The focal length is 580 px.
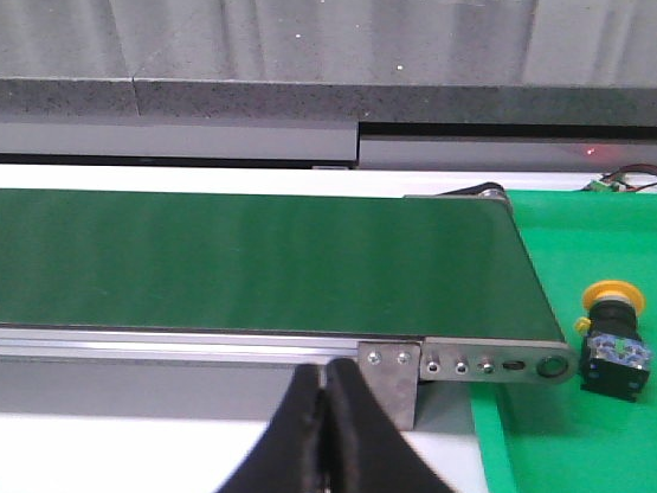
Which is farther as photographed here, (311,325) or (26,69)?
(26,69)

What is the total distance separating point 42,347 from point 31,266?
63mm

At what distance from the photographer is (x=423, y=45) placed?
65.0 cm

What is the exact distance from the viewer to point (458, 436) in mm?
342

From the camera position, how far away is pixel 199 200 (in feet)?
1.40

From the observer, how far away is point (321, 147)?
0.61 m

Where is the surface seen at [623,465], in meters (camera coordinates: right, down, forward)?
(0.161, 0.119, 0.323)

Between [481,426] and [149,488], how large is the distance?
18.0cm

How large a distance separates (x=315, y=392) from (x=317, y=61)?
0.55 metres

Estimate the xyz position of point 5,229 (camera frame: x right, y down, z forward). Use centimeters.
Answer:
(-21.7, -1.2, 39.2)

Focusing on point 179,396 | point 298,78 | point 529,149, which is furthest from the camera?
point 529,149

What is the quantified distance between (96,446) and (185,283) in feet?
0.34

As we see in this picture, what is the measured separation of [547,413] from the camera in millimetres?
353

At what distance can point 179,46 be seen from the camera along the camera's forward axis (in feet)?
2.10

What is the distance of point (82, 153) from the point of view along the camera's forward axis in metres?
0.62

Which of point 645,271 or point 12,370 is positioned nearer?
point 12,370

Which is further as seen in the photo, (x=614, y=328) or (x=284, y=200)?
(x=284, y=200)

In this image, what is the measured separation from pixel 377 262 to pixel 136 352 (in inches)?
5.95

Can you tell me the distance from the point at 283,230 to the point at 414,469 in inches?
12.79

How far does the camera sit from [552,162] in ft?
2.01

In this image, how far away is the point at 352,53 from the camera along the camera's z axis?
2.061 ft

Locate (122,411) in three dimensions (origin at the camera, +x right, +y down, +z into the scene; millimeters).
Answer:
(-125, 100, 354)

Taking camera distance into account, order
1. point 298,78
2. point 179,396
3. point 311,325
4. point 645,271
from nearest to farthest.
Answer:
point 311,325 < point 179,396 < point 645,271 < point 298,78
